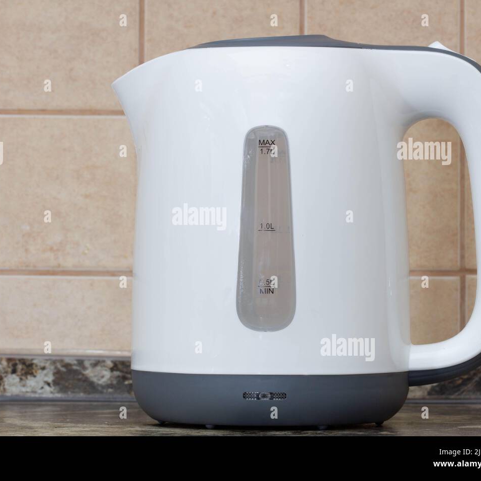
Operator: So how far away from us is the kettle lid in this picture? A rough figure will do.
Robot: About 25 inches
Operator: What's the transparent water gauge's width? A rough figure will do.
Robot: About 1 inch
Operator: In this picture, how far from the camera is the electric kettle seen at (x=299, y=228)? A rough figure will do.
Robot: About 24 inches
